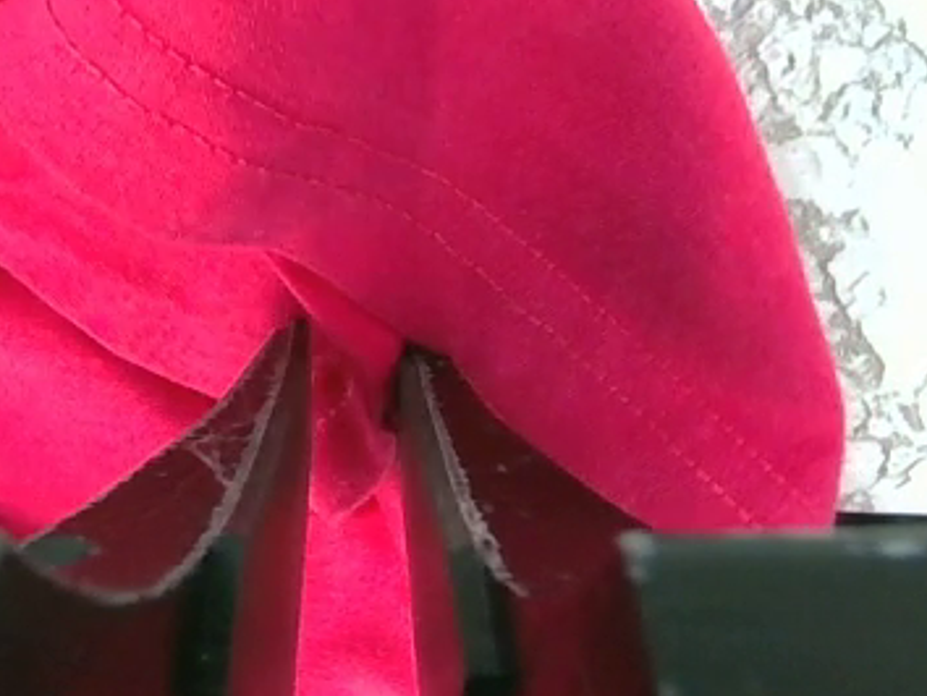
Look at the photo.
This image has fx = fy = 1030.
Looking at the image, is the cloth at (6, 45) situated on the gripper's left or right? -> Left.
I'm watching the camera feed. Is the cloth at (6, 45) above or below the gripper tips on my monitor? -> Above.
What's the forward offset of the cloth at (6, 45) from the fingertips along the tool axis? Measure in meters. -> Approximately 0.007 m.
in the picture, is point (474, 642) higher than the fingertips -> No.
